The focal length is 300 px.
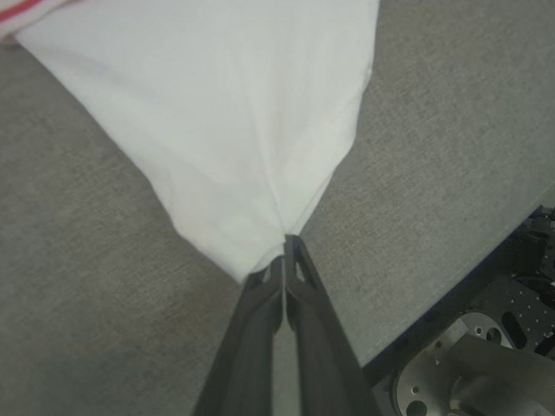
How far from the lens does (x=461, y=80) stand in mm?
161

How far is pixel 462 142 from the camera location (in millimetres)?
159

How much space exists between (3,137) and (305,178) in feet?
0.354

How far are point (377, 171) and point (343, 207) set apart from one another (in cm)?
2.6

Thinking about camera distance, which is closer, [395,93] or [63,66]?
[63,66]

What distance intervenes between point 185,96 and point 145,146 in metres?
0.023

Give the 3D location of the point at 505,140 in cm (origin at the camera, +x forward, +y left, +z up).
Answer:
(16.4, -13.0, 3.9)

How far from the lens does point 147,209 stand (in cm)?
11.3

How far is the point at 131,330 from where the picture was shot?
0.357 feet

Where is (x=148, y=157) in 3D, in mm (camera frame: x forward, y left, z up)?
(110, 47, 18)

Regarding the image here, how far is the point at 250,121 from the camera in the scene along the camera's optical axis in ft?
0.382

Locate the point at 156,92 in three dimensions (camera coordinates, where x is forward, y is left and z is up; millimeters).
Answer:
(108, 43, 41)

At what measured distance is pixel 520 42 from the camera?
172 mm

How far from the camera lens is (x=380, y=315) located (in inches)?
5.47

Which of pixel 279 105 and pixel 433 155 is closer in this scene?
pixel 279 105

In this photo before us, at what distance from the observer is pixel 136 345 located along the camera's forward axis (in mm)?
109

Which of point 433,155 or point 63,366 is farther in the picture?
point 433,155

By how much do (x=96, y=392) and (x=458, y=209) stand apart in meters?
0.181

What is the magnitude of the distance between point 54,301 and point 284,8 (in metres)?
0.138

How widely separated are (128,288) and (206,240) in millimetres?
33

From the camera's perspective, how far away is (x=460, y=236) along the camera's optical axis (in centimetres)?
15.2
